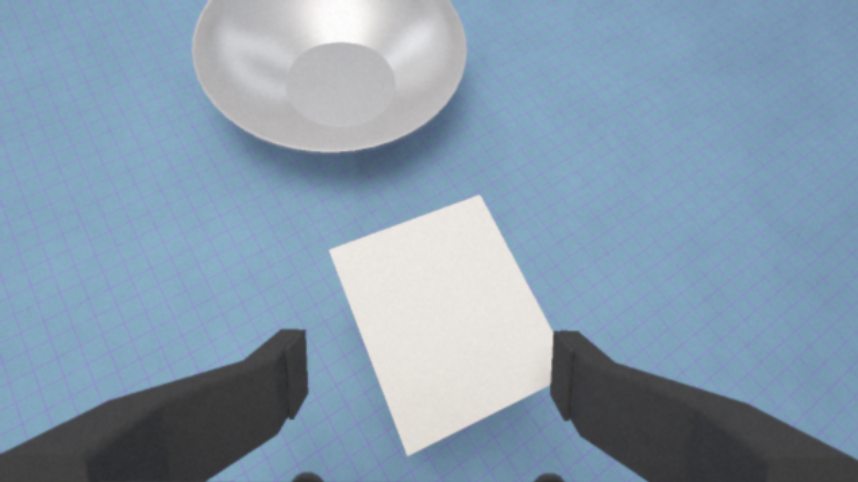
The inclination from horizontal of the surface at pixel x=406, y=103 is 30°.
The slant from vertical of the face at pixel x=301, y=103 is 89°.
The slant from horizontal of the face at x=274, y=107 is 30°.
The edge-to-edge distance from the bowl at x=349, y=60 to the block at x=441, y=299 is 62 mm.
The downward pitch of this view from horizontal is 68°.
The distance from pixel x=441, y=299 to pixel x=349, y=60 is 206 mm.
